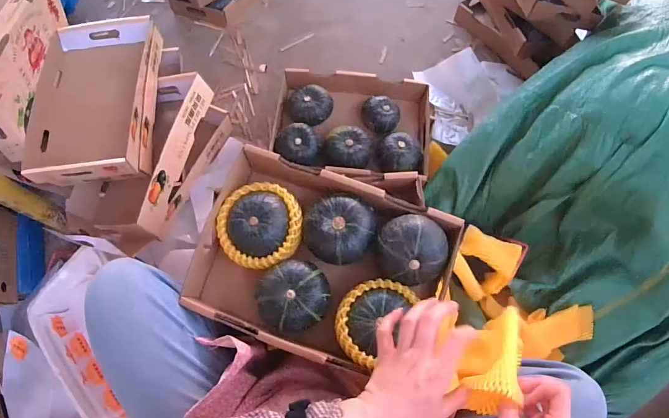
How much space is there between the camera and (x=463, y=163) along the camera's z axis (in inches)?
27.32

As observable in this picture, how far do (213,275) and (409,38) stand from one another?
821mm

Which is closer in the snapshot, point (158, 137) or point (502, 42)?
point (158, 137)

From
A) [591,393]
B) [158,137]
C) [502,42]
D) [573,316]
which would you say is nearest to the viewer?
[591,393]

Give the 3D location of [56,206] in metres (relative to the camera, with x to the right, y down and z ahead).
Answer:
(-0.580, -0.008, 0.635)

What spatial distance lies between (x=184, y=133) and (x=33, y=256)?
53.8 cm

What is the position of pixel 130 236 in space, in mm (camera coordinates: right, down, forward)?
(-351, 46, 586)

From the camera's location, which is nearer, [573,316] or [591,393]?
[591,393]

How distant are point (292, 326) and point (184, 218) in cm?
46.1

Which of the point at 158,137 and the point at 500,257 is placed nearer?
the point at 500,257

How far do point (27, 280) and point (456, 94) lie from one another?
1183 mm

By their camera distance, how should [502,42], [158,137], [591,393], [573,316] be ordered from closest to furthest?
[591,393]
[573,316]
[158,137]
[502,42]

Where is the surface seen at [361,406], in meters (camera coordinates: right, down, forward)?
(0.021, 0.171, 0.298)

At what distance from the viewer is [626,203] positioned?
1.762 ft

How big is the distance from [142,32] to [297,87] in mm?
353

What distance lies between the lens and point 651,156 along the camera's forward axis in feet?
1.565

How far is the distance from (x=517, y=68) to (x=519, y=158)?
43.9 cm

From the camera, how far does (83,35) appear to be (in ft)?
2.009

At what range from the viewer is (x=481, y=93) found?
0.861 m

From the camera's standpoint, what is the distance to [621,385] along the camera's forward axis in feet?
1.741

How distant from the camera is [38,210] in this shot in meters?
0.618

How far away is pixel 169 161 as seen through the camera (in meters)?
0.628

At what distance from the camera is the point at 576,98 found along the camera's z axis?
556mm
